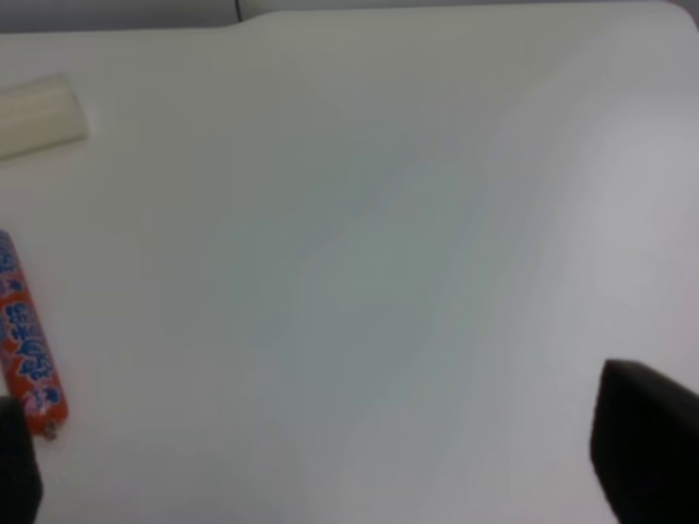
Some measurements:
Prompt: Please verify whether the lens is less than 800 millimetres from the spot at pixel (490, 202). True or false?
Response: true

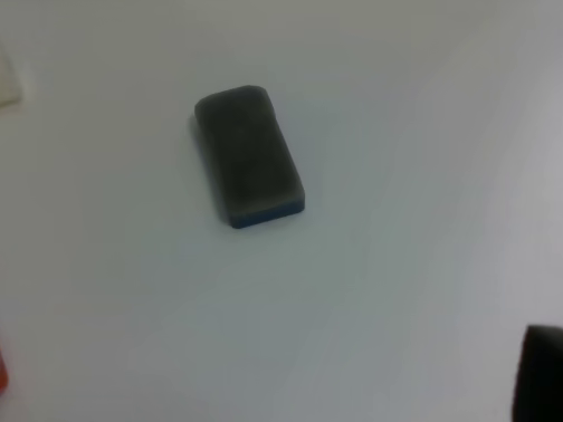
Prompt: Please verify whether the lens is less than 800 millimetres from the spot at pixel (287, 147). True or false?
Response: true

